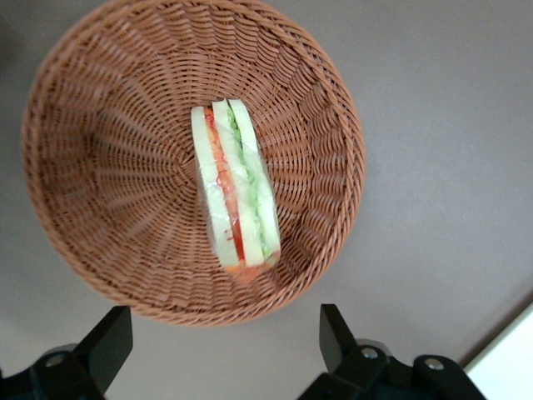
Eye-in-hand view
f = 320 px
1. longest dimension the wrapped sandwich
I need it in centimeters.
~14.6 centimetres
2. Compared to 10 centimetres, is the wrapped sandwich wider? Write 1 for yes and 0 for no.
0
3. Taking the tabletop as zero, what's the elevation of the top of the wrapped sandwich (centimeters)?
~11.7 centimetres
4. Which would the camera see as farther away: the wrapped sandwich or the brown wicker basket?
the brown wicker basket
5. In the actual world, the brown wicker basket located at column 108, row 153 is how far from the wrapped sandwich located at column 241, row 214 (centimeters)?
~17.1 centimetres
